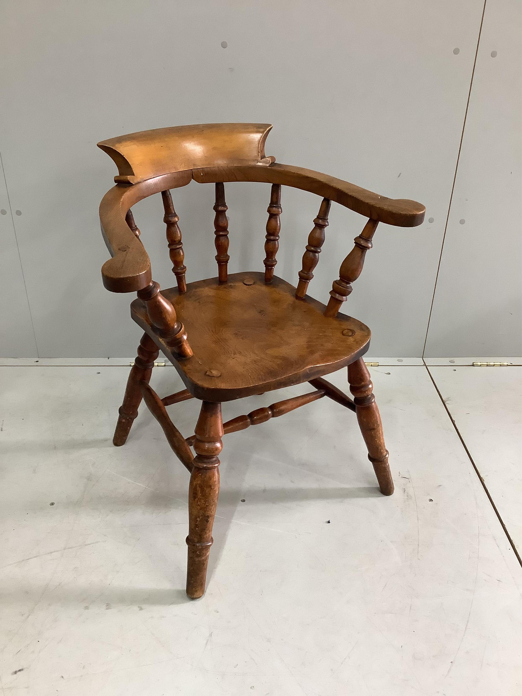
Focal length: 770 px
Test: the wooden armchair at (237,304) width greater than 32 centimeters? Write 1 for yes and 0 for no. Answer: 1
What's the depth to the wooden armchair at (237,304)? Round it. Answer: approx. 158 centimeters
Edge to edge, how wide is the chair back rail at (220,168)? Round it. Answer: approx. 62 centimeters
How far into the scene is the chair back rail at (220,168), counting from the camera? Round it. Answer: approx. 156 centimeters
